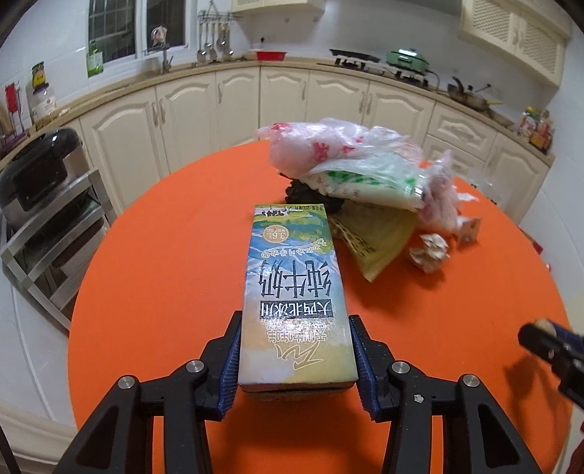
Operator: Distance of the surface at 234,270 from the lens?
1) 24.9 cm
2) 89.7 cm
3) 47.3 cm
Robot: 1
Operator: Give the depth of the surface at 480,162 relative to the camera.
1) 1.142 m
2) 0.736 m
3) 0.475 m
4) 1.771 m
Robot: 1
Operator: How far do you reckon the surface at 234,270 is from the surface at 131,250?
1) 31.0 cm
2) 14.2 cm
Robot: 2
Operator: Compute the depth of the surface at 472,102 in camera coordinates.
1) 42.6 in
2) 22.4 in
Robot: 1
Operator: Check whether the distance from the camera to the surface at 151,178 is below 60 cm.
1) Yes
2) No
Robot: 2
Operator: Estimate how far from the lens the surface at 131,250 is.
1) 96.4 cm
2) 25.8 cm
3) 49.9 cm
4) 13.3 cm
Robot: 2
